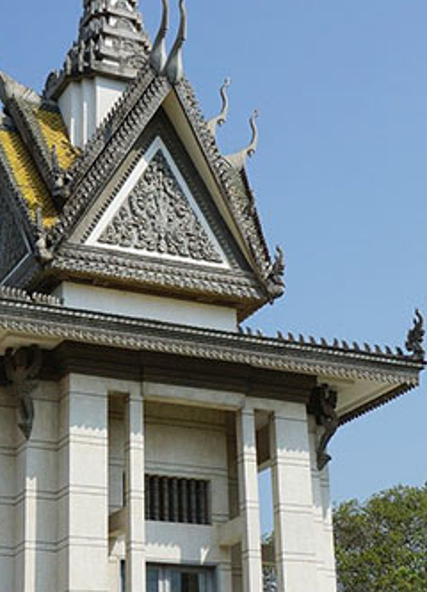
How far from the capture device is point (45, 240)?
74.3 feet

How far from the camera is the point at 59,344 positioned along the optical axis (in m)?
21.8

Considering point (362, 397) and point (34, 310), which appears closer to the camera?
point (34, 310)

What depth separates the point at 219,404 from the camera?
23.0 m

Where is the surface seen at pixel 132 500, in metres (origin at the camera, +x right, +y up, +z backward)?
(-1.34, -3.38, -21.19)

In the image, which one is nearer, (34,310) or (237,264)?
(34,310)

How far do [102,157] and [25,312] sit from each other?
4342 mm

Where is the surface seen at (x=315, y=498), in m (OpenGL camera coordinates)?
(1.90, -3.78, -23.98)

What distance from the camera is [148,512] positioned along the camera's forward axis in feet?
74.7

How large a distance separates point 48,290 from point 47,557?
4991 millimetres

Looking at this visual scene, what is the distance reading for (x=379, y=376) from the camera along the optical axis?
24297mm

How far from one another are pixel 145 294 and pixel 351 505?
884 inches

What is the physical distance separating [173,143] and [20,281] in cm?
414

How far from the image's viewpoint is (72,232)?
23234 millimetres

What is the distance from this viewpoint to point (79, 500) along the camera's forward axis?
818 inches

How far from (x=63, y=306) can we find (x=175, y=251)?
3568 millimetres

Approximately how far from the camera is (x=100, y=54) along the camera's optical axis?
86.5 ft

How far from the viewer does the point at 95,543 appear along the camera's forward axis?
2065 cm

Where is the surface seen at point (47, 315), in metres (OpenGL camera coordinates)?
(-2.71, -0.32, -20.92)

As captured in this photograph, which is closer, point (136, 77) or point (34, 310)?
point (34, 310)

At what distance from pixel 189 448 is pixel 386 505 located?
20.7 m
